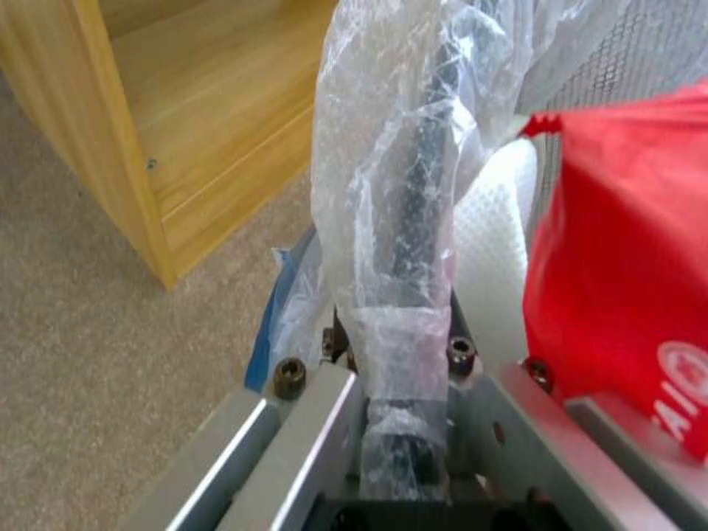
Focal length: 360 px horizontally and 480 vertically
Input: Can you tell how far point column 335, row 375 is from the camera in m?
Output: 0.089 m
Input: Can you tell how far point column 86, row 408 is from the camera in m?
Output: 0.389 m
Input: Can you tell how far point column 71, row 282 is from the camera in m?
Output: 0.454 m
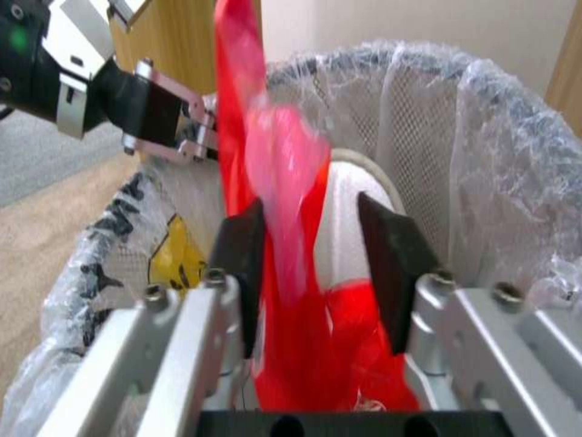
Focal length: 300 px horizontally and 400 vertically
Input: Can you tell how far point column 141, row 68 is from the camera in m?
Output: 0.169 m
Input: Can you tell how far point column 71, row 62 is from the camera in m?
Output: 0.152 m
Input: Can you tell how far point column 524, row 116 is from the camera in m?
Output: 0.164 m
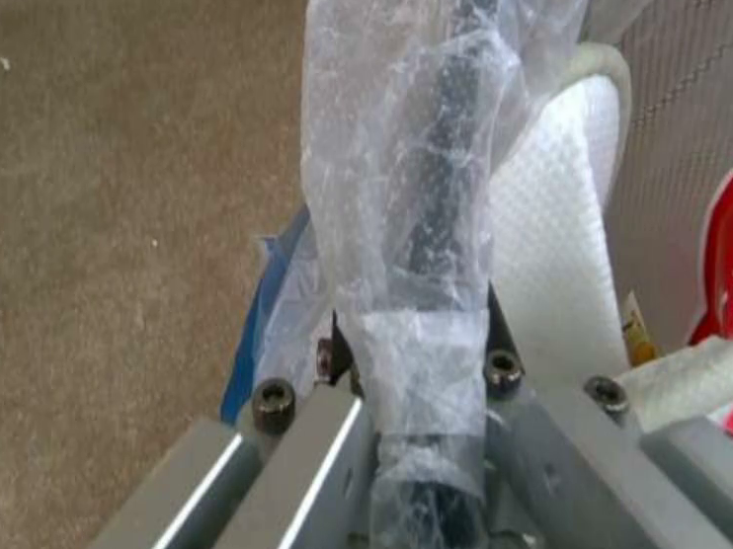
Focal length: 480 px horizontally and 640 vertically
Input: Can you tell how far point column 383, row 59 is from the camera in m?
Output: 0.097 m
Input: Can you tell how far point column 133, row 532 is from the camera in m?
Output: 0.069 m
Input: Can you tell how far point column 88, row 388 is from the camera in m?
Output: 0.400 m
